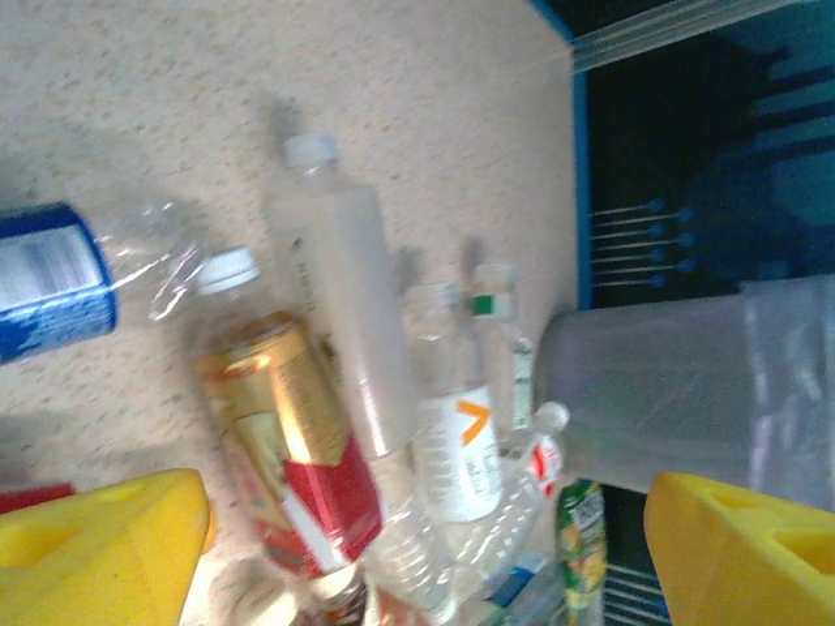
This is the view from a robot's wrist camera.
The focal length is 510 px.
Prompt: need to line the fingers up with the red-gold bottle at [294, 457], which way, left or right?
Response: left

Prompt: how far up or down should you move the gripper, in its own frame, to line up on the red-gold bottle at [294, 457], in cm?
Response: 11.0 cm down

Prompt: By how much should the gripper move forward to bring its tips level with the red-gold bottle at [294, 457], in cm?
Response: 12.8 cm

